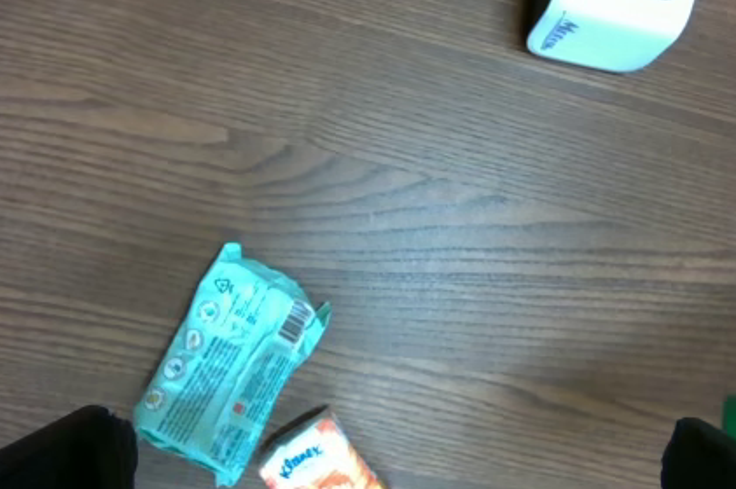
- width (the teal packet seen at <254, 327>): 7 cm
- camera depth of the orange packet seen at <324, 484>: 33 cm
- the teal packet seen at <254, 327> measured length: 11 cm
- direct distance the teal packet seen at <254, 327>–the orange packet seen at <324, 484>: 10 cm
